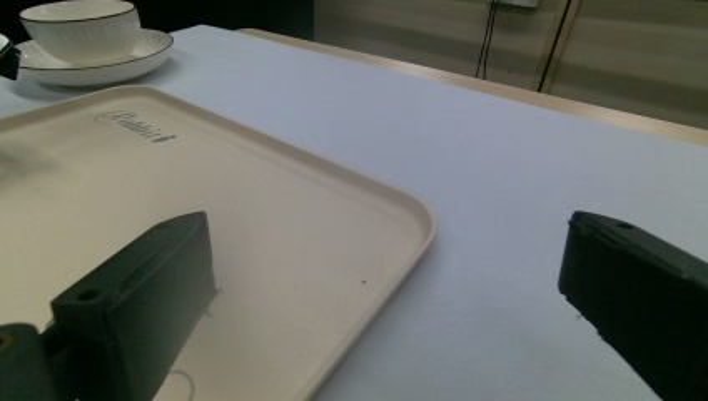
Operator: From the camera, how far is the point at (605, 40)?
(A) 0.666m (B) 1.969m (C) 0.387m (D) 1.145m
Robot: D
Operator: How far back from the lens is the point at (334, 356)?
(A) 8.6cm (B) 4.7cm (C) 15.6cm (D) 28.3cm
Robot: C
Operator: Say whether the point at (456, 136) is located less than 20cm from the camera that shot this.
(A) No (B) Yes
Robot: A
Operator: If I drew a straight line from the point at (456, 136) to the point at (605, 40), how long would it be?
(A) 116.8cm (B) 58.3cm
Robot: A
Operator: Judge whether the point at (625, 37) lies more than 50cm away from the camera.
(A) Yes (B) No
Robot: A
